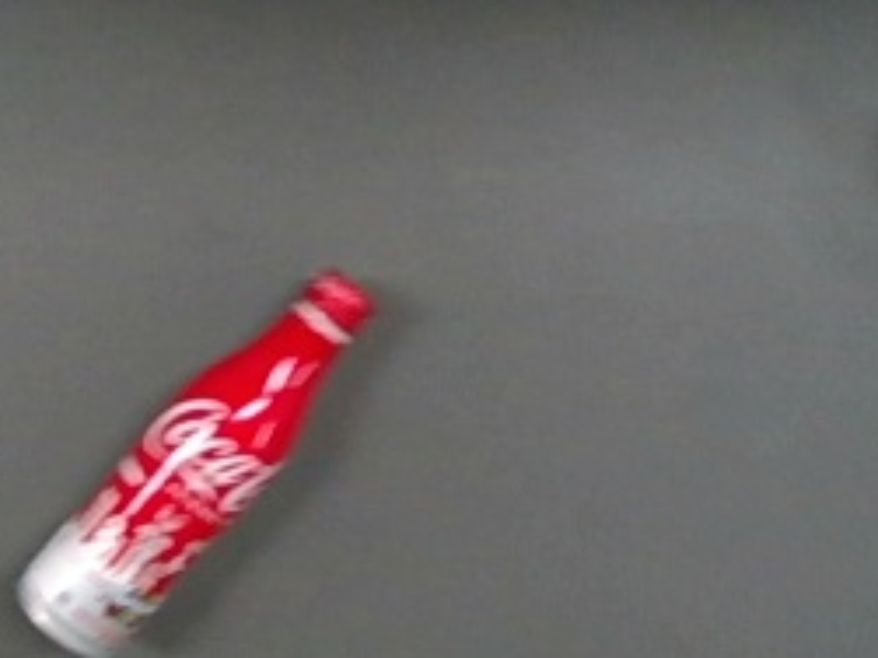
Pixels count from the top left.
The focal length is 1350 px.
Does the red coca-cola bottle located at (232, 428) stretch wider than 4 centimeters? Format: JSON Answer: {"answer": true}
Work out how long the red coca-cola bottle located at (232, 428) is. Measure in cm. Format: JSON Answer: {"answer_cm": 19.2}
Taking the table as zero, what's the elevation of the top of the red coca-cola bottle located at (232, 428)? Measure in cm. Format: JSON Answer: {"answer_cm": 5.2}
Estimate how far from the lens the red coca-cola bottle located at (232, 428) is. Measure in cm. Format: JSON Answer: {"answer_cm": 54.9}
